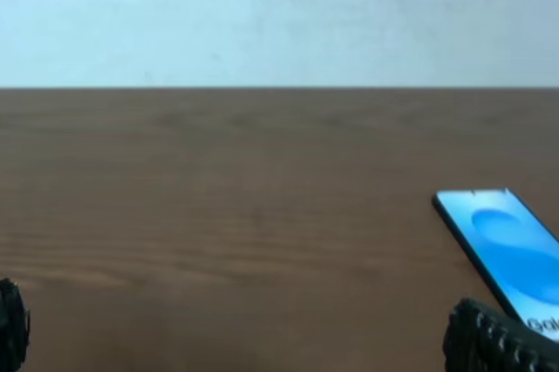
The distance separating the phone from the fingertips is 304 millimeters.
